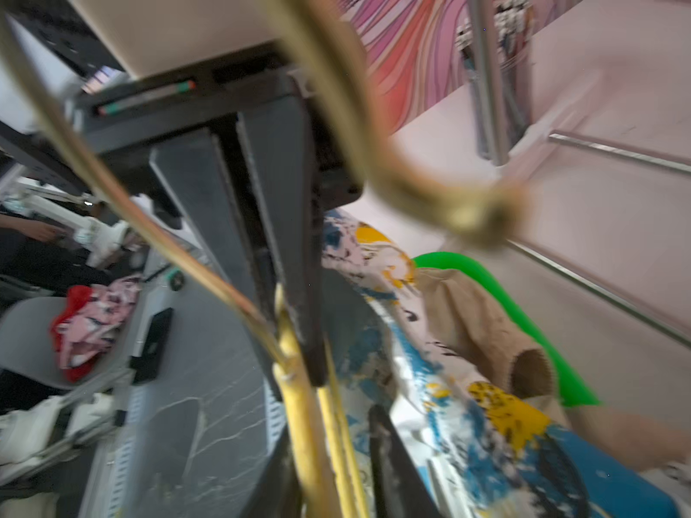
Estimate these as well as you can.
From where the camera sits, does the spot at pixel (663, 144) lie nearer than the spot at pixel (286, 166)? Write 1 for yes and 0 for no.
=> 0
Compute the depth of the spot at pixel (565, 495) in camera coordinates. Answer in inches. Just the number.
=> 6.4
What's the as-the-crow-flies distance from the spot at pixel (663, 144) to the spot at pixel (91, 300) (inches)? Just the number.
=> 56.0
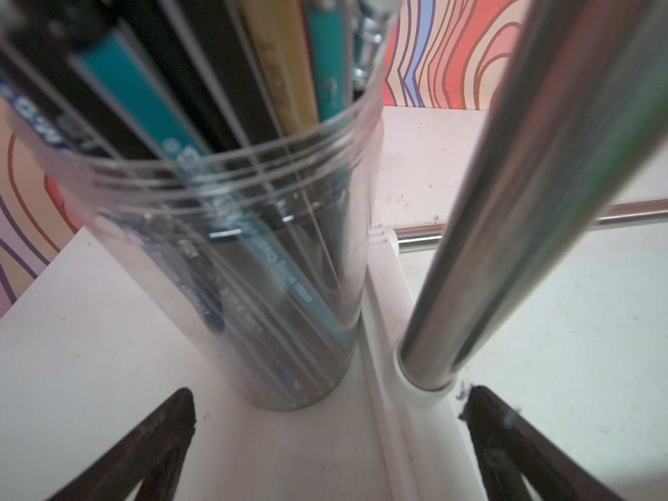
From where the camera sits, does the spot at pixel (460, 25) lie nearer than the spot at pixel (277, 471)? Write 1 for yes and 0 for no.
=> 0
Compute the depth of the spot at pixel (16, 180) in camera coordinates. Answer in inches. Just the number.
=> 9.1
What's the as-the-crow-flies distance from the spot at pixel (277, 471) to the spot at pixel (491, 466) (inches)? Just the number.
=> 4.0
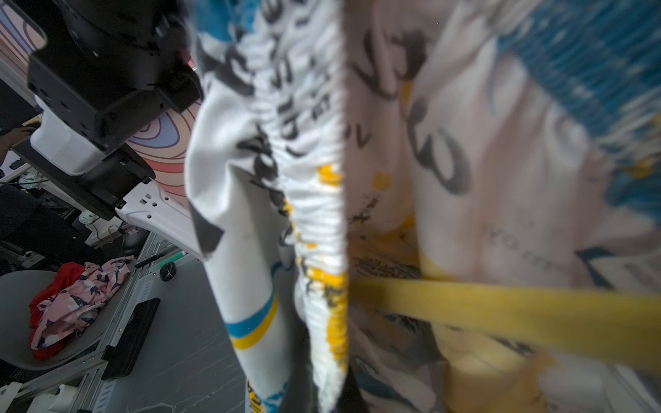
From where the camera sits, does the spot at pixel (66, 234) lie nearer than the spot at pixel (200, 383)? Write 1 for yes and 0 for no.
=> 0
Compute the depth of the spot at pixel (346, 393) in camera coordinates. Answer in inches. Just the number.
=> 2.4
What's the as-the-crow-flies distance from the spot at pixel (200, 383) to the spot at pixel (219, 390) (inches)? Just the number.
=> 2.0
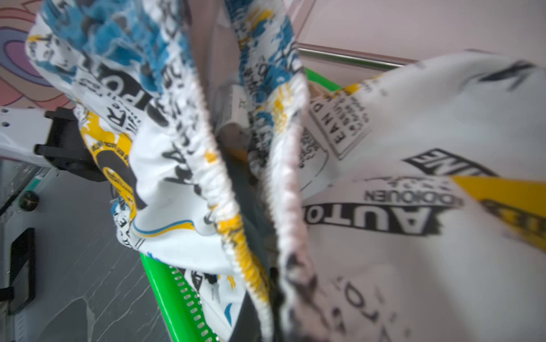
From where the camera sits, does the spot at pixel (181, 283) lie nearer than the spot at pixel (129, 328)? Write 1 for yes and 0 for no.
=> 1
Compute the depth of the spot at pixel (48, 297) in camera coordinates. Answer in inches. Just the number.
=> 16.0
What's the as-the-crow-flies distance from the spot at pixel (48, 297) to the spot at pixel (181, 283) (inches)? Just the number.
=> 17.3
